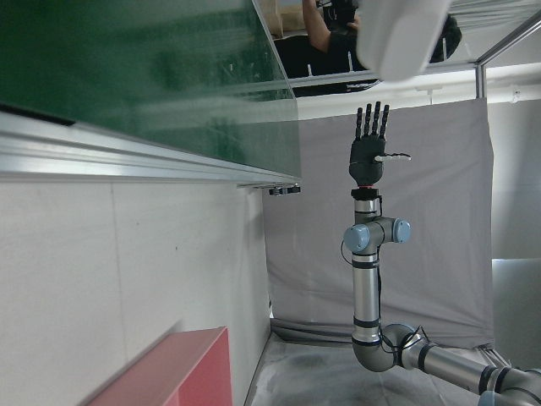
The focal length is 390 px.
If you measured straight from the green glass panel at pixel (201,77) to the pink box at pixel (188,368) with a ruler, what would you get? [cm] Approximately 41.1cm.
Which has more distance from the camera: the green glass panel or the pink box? The pink box is more distant.
